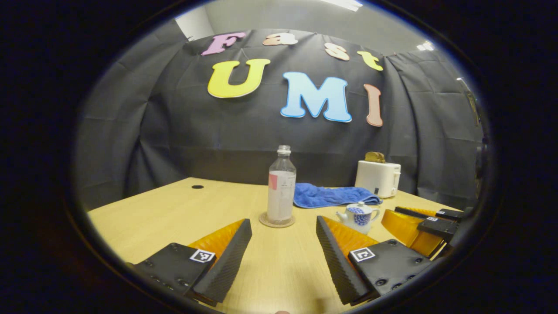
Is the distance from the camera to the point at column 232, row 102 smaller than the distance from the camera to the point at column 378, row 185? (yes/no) no
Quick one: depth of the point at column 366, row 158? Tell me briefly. About 25.1 in.
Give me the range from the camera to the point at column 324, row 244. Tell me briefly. That's 3.8 in.
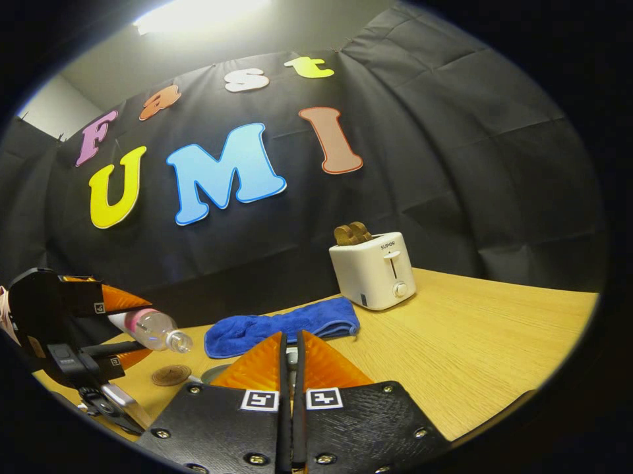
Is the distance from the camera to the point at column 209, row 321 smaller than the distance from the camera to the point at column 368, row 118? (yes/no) yes
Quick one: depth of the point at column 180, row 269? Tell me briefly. About 20.9 in.
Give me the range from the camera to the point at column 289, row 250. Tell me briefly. That's 23.5 in.
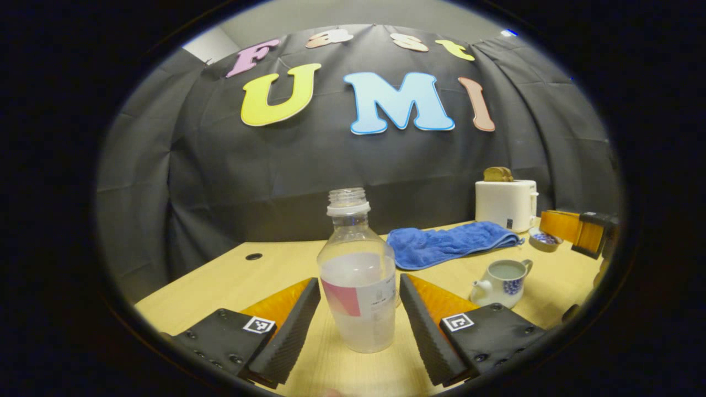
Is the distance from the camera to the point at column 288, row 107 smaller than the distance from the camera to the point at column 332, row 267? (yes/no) no
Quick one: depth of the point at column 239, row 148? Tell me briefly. About 21.3 in.
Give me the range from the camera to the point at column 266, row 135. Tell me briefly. That's 21.2 in.
